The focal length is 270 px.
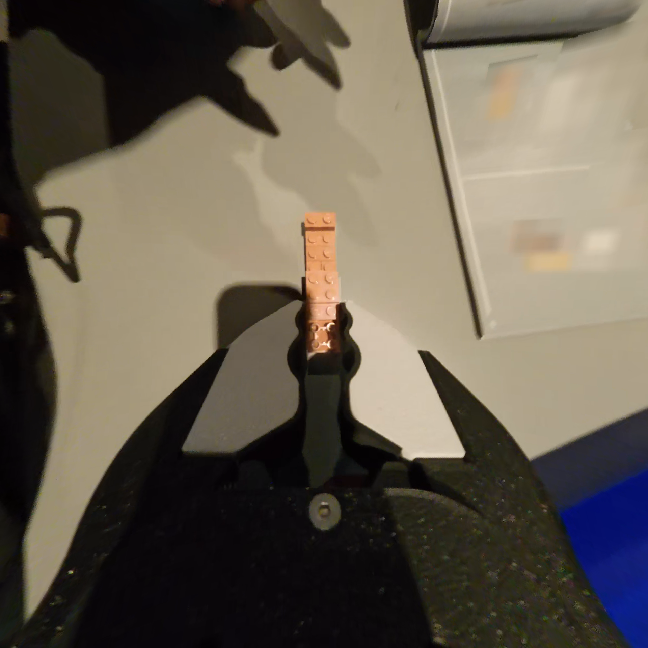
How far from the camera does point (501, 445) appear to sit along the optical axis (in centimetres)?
6.6

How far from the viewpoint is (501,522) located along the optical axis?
52 millimetres

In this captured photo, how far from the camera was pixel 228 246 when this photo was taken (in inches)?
5.99

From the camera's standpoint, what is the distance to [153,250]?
14.9 centimetres

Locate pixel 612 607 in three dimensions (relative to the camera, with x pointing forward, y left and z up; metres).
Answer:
(0.103, -0.109, -0.107)

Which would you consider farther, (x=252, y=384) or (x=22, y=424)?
(x=22, y=424)

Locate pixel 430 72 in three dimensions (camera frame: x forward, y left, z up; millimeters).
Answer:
(168, -66, 156)

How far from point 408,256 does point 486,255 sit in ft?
0.147

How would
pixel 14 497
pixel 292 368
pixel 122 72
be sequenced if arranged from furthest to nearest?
pixel 122 72, pixel 14 497, pixel 292 368

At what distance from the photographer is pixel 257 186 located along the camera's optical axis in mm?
158

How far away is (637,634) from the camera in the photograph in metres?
0.097

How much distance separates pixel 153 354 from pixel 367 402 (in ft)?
0.398

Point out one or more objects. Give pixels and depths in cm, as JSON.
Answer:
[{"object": "grey table", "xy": [158, 245], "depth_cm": 15.0}, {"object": "narrow tan lego assembly", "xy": [321, 259], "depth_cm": 14.5}, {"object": "light instruction sheet", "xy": [547, 182], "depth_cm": 16.5}]

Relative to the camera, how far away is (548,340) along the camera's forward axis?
6.15 inches

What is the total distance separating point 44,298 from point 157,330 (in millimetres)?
60

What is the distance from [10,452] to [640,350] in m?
0.341

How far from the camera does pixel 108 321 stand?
14.3 centimetres

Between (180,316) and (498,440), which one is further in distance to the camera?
(180,316)
